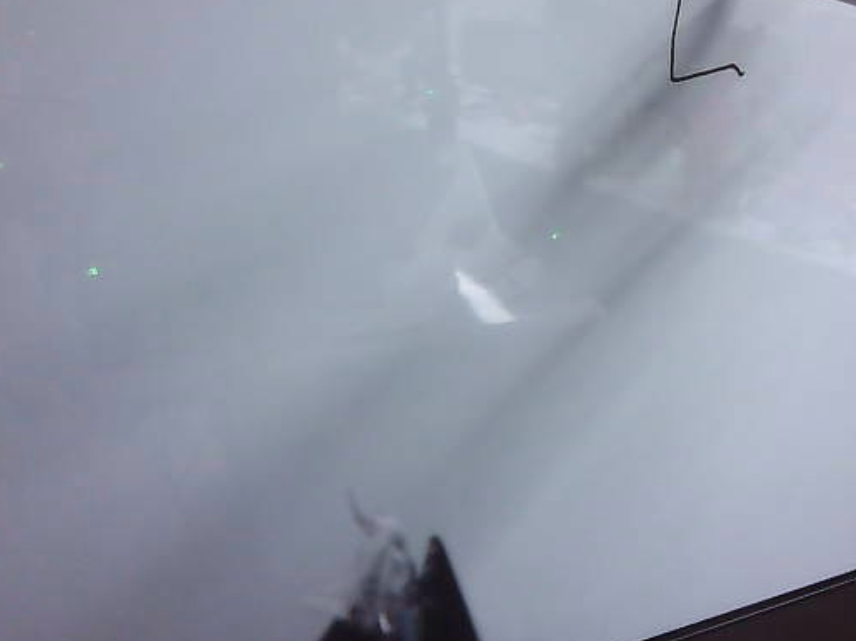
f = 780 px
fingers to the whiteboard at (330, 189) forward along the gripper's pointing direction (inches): 12.1
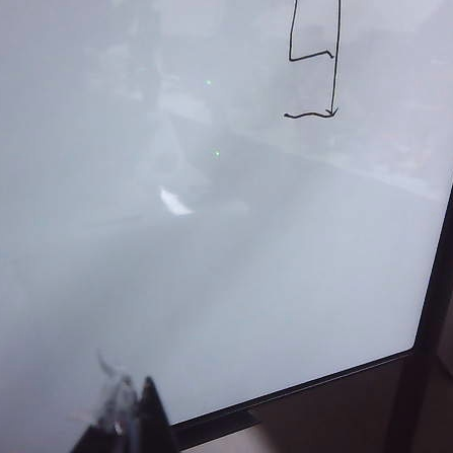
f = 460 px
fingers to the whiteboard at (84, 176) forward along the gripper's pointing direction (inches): 12.4
